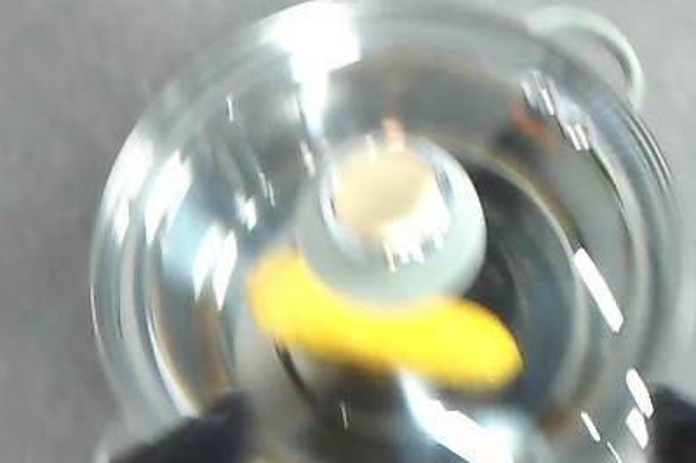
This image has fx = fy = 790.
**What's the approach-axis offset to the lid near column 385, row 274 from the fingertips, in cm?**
14.8

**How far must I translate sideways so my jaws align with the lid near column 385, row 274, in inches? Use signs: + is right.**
-0.9

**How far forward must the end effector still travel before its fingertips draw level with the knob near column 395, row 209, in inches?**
5.8

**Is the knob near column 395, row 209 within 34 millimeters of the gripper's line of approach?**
yes

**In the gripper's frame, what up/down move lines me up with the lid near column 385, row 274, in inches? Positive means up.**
-1.3

